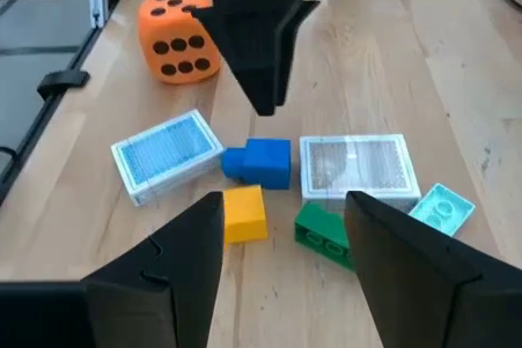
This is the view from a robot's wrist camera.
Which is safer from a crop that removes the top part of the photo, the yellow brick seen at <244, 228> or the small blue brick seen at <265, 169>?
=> The yellow brick.
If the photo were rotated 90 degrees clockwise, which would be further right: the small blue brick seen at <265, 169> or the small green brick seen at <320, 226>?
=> The small blue brick.
